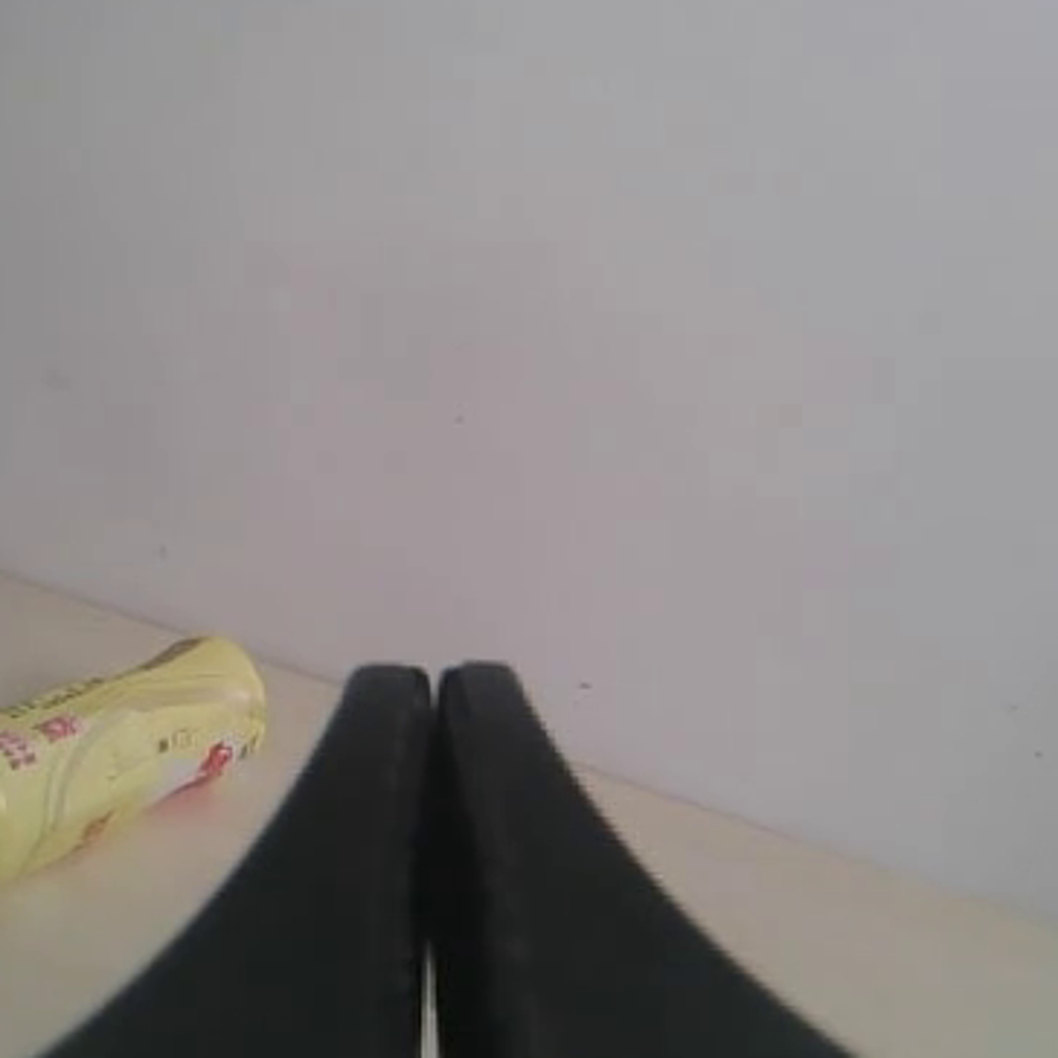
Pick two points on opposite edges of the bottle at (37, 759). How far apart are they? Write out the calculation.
Real size ≈ 6.2 cm
Opposite edges: (13, 708), (78, 848)
Size in pixels = √((78 − 13)² + (848 − 708)²) = 154 px
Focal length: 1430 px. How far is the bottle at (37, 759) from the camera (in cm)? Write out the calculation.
Distance from the camera = focal length × real size ÷ size in pixels = 1430 × 6.2 ÷ 154 = 57.6 cm
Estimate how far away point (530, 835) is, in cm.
8.8
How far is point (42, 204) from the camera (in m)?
0.788
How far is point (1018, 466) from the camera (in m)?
0.657
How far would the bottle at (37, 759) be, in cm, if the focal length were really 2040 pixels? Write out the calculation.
Distance from the camera = focal length × real size ÷ size in pixels = 2040 × 6.2 ÷ 154 = 82.1 cm
